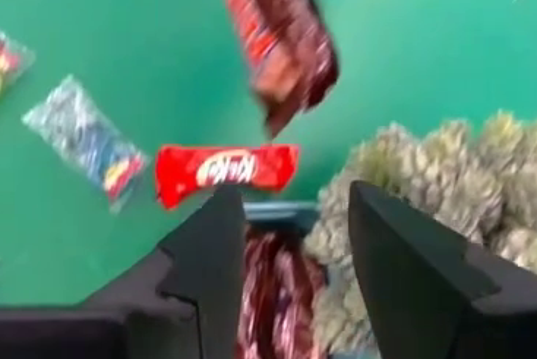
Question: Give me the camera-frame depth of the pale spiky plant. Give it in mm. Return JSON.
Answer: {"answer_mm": 193}

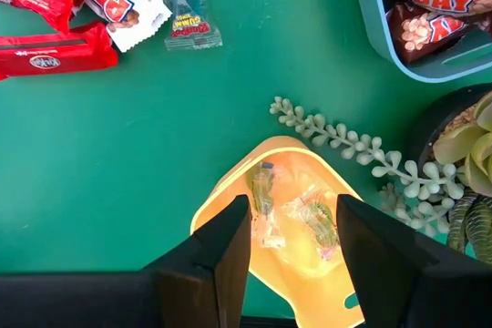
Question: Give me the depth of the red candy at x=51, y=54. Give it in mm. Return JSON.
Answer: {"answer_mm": 187}

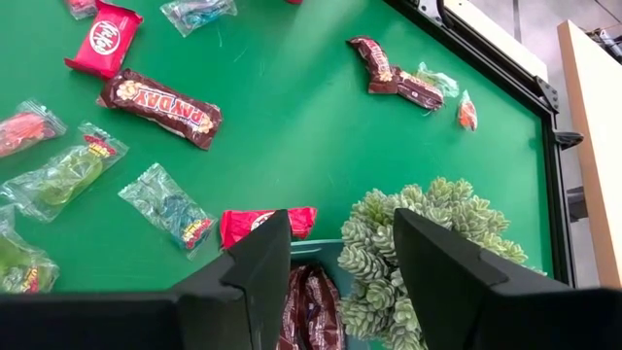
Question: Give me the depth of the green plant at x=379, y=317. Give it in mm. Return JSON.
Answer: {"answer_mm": 208}

